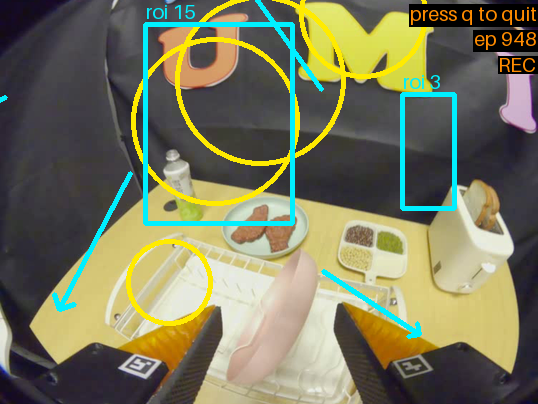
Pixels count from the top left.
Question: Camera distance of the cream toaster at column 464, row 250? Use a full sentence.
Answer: Seen from the camera, the cream toaster at column 464, row 250 lies at a depth of 11.5 inches.

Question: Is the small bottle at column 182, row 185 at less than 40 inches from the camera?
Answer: yes

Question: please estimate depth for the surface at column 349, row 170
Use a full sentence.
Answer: The surface at column 349, row 170 appears at a camera distance of 23.9 inches.

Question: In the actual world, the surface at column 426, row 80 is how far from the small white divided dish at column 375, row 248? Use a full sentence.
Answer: distance from the surface at column 426, row 80 to the small white divided dish at column 375, row 248 is roughly 19.2 inches

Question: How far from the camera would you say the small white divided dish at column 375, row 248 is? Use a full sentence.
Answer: The camera is separated from the small white divided dish at column 375, row 248 by 18.6 inches.

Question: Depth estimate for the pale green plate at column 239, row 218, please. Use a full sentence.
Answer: The camera sees the pale green plate at column 239, row 218 at a depth of 23.1 inches.

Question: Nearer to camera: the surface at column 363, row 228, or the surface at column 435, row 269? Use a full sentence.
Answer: Weighing the surface at column 363, row 228 against the surface at column 435, row 269 for camera distance, the nearer is the surface at column 435, row 269.

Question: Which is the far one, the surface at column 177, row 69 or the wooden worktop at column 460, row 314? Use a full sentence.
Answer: Seen from the camera, of the surface at column 177, row 69 and the wooden worktop at column 460, row 314 the further one is the surface at column 177, row 69.

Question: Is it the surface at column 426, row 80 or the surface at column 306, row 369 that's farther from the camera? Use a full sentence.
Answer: Of the surface at column 426, row 80 and the surface at column 306, row 369, the camera is farther from the surface at column 426, row 80.

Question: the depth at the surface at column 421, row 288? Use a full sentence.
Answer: The image puts the surface at column 421, row 288 at a depth of 14.8 inches.

